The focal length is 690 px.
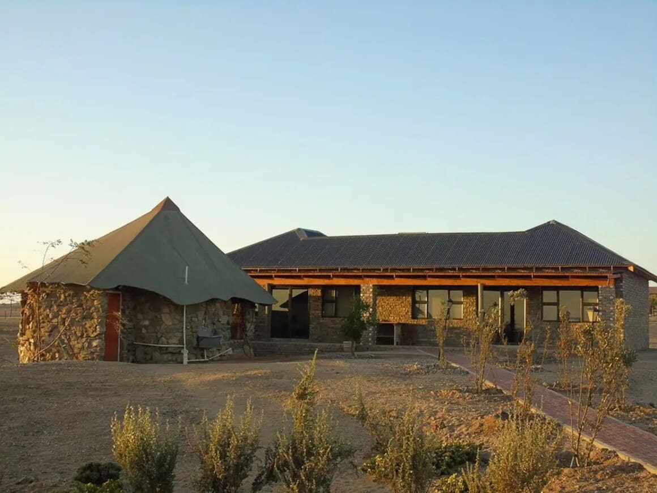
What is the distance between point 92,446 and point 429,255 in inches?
735

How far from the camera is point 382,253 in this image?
26844 mm

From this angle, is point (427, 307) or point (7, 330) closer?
point (427, 307)

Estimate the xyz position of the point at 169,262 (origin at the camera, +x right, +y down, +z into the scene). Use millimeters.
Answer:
(-4383, 444, 19047)

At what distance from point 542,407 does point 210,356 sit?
10.6m

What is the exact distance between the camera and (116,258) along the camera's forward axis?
1802cm

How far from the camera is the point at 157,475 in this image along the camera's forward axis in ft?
19.0

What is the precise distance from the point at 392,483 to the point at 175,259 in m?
14.4

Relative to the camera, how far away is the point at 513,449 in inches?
218

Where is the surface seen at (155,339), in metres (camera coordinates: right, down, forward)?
(-4.51, 2.43, 18.08)

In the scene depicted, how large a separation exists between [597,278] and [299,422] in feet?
60.9

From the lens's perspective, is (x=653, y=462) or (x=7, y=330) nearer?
(x=653, y=462)

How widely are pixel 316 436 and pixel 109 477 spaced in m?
2.37

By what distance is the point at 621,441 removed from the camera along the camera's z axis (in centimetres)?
872

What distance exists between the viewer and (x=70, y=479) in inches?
276

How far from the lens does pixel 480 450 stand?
26.1 ft

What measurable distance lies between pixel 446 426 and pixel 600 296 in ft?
47.2

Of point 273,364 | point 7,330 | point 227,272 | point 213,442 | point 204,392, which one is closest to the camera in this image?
point 213,442

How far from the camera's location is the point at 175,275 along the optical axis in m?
18.7

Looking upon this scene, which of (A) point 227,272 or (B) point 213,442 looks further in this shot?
(A) point 227,272

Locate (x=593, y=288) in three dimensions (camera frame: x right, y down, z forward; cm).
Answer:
(912, 145, 2381)

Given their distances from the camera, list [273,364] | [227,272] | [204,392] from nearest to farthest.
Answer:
[204,392] → [273,364] → [227,272]

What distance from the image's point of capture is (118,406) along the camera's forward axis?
1037cm
